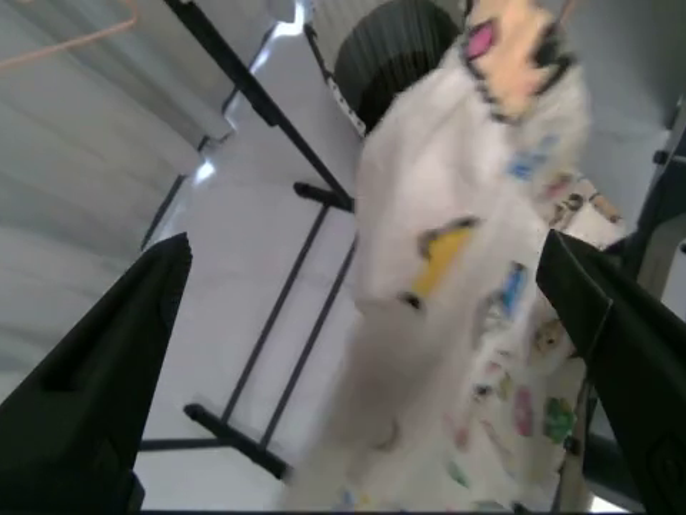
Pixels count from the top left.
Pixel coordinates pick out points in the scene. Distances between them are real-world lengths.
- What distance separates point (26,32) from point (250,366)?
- 100.2 cm.
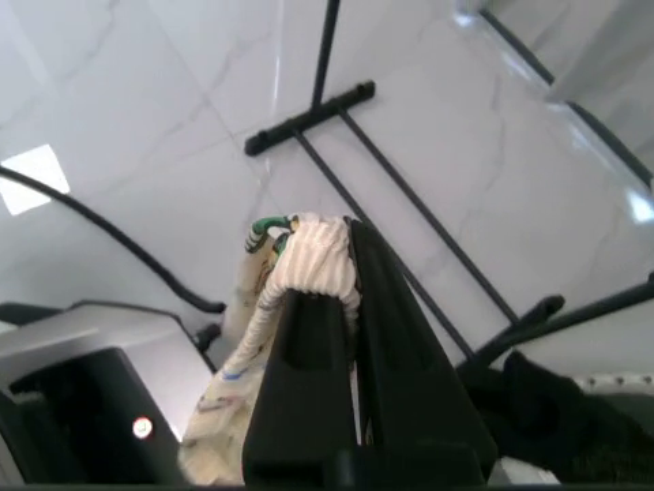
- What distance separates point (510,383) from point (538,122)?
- 99.1 cm.
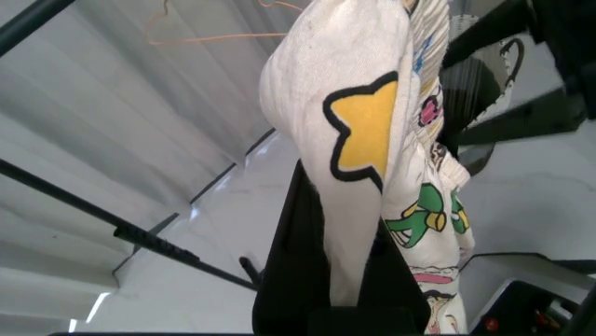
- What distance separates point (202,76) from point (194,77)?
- 3.7 cm.
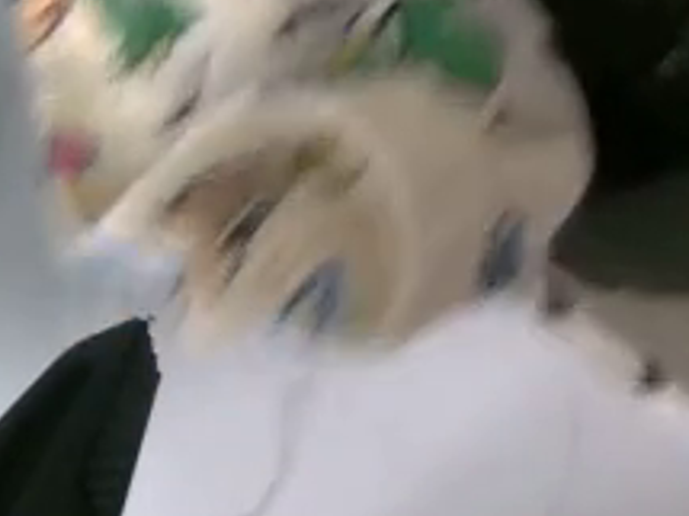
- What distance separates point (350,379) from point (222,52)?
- 53.6 cm.
